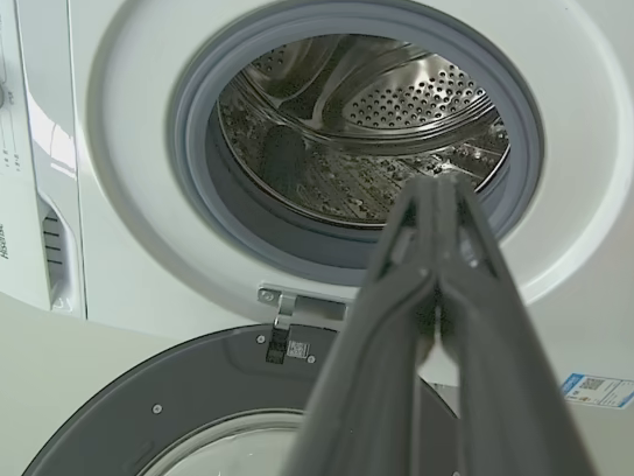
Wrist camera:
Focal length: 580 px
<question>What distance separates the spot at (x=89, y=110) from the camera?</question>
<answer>~52.2 centimeters</answer>
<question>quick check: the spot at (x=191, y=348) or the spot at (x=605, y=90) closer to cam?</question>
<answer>the spot at (x=605, y=90)</answer>
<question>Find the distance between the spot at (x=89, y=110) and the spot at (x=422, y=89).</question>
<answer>~54.9 centimeters</answer>
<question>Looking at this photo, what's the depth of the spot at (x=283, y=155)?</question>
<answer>~93.2 centimeters</answer>
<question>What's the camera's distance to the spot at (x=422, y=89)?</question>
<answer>~91.5 centimeters</answer>
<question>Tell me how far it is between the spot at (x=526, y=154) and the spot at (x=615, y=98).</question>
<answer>~9.5 centimeters</answer>
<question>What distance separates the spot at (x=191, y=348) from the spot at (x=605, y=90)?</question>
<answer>~48.5 centimeters</answer>
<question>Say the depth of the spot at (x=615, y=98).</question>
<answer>~44.9 centimeters</answer>
